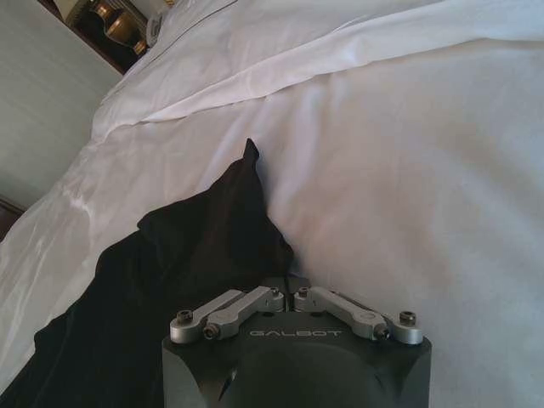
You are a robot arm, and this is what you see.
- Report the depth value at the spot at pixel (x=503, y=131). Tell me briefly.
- 17.8 cm.
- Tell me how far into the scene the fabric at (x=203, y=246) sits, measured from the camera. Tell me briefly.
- Roughly 28.7 cm.
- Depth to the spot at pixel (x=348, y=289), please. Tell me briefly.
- About 19.5 cm from the camera.
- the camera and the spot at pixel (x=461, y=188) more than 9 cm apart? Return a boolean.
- true
